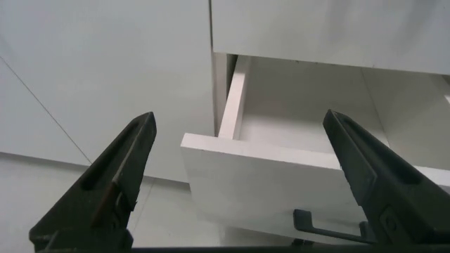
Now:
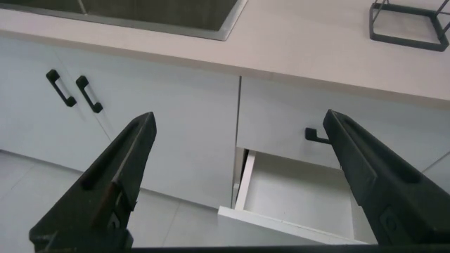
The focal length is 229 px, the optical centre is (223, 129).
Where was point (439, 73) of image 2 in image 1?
out of view
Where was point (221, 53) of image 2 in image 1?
out of view
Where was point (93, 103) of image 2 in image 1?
out of view
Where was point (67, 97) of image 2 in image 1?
out of view
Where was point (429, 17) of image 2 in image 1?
out of view
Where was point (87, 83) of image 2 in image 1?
out of view
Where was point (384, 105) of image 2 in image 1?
out of view
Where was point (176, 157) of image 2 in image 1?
[124, 95]
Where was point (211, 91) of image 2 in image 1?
out of view
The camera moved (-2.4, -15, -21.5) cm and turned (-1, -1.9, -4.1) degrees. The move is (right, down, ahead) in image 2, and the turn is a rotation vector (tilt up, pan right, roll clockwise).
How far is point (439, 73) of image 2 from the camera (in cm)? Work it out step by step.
Same point in image 1: out of view, so can't triangulate
Depth by eye ≈ 31.6 cm
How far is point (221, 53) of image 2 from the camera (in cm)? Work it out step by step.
Same point in image 1: out of view, so can't triangulate
Depth by eye ≈ 33.9 cm
